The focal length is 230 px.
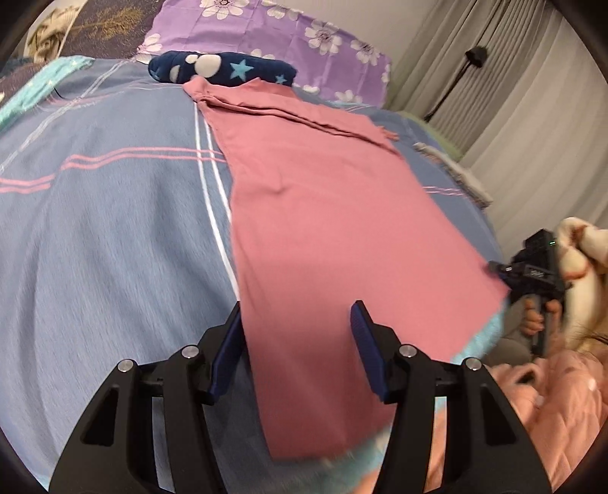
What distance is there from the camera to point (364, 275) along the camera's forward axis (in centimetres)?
14.6

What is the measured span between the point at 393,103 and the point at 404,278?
5.980 feet

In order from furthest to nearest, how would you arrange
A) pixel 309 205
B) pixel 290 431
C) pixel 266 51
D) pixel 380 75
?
pixel 380 75, pixel 266 51, pixel 309 205, pixel 290 431

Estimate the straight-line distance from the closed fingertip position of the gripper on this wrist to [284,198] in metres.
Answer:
0.083

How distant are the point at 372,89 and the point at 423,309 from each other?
1502mm

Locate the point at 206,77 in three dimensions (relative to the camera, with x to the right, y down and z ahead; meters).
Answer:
(-0.209, -0.376, 0.383)

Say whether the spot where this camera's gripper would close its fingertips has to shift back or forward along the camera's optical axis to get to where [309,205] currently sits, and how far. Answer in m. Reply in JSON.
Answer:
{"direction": "forward", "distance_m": 0.045}

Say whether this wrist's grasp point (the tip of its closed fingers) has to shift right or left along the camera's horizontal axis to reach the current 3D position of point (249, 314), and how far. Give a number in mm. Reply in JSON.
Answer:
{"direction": "left", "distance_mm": 25}

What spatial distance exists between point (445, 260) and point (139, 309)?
0.874 ft

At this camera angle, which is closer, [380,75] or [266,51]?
[266,51]

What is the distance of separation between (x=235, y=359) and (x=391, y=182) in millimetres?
313

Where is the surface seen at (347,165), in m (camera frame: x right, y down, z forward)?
(0.060, -0.108, 0.290)

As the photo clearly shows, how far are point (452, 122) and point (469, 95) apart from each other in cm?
24.1

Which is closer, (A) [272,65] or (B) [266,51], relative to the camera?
(A) [272,65]

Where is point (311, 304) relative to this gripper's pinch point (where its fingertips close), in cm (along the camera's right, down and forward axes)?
(0.5, -0.6, -1.1)

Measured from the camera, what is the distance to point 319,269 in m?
0.136

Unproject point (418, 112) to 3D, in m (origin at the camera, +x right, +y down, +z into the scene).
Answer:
(0.825, -0.965, 1.306)

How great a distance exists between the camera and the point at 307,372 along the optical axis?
10.0 cm

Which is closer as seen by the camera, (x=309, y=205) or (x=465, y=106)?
(x=309, y=205)

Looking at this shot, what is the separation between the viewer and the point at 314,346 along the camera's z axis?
0.107m

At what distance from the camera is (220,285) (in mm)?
127

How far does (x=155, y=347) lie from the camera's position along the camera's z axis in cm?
9.0

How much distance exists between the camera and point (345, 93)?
44.20 inches

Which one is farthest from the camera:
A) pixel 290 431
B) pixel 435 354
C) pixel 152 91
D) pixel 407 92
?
pixel 407 92

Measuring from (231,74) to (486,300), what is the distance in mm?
598

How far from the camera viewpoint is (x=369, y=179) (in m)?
0.286

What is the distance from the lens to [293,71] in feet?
1.344
